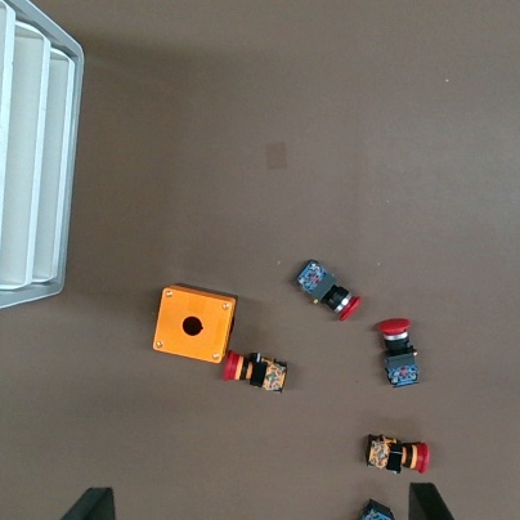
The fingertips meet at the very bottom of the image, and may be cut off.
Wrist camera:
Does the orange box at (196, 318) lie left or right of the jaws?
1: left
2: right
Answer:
1: left
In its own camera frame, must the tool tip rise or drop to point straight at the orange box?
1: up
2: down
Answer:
1: up
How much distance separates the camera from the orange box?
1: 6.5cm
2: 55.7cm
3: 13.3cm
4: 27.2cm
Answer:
2: 55.7cm
